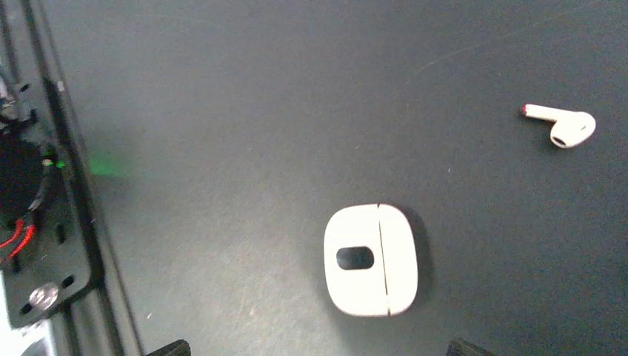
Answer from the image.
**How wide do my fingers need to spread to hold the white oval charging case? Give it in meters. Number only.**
0.044

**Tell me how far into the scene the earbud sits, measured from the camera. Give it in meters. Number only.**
0.158

